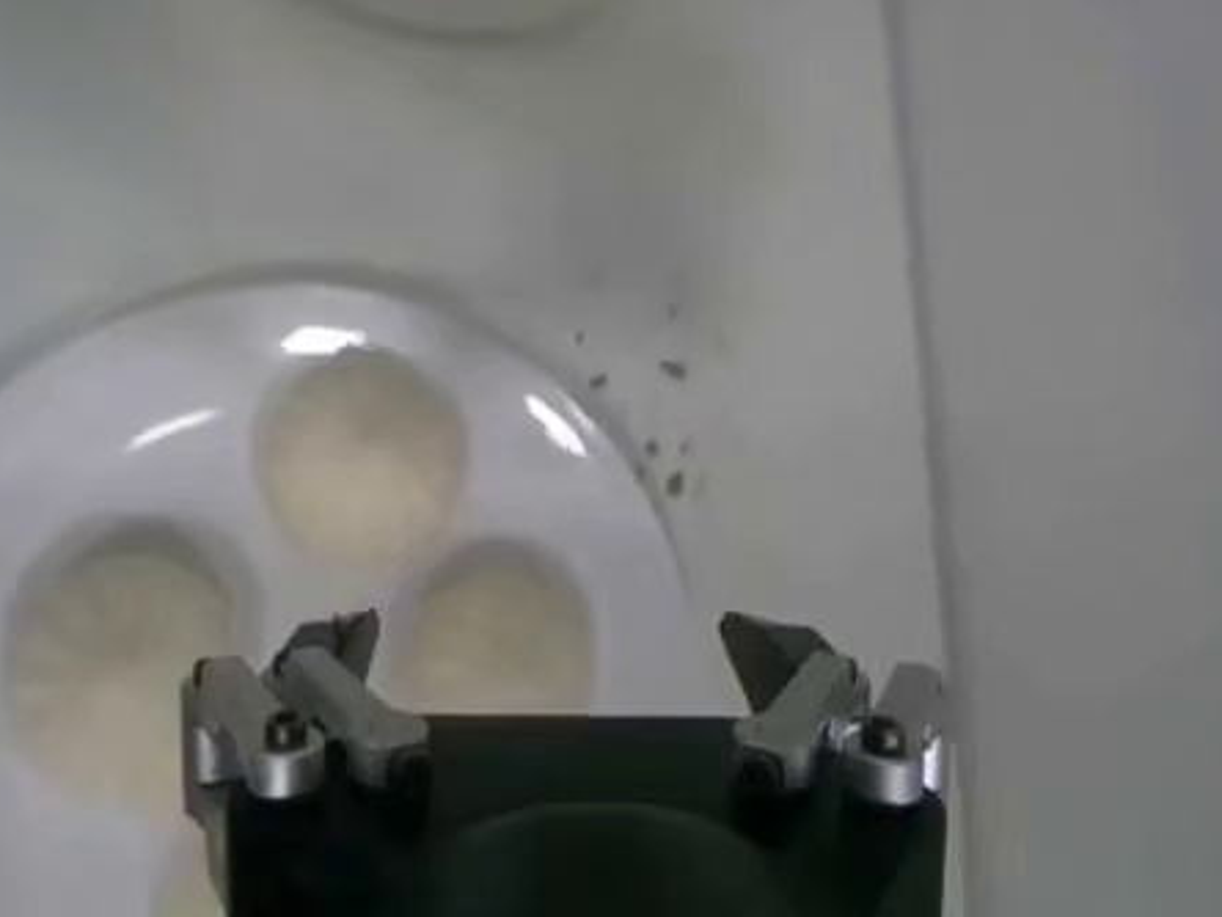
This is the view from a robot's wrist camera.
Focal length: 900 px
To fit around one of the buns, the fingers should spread 8.7 cm.
